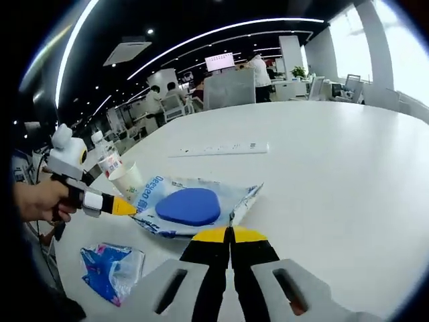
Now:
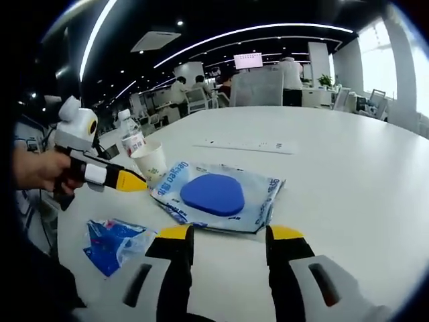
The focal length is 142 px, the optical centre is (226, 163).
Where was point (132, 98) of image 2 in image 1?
[109, 113]
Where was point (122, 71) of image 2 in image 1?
[97, 87]
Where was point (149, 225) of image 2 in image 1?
[133, 245]
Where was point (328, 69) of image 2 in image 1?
[300, 60]
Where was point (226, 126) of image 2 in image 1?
[200, 132]
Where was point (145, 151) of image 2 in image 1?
[121, 171]
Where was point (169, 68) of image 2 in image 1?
[142, 78]
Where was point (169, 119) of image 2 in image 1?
[147, 130]
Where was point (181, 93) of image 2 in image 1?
[156, 102]
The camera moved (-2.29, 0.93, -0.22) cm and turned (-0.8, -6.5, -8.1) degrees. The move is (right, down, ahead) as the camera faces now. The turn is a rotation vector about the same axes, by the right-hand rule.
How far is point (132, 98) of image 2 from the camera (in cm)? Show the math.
Same point in image 1: (109, 113)
Lens distortion: too large to triangulate
Estimated depth ≈ 426.7 cm
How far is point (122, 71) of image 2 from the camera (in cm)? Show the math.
Same point in image 1: (97, 87)
Lens distortion: too large to triangulate
Estimated depth ≈ 314.5 cm
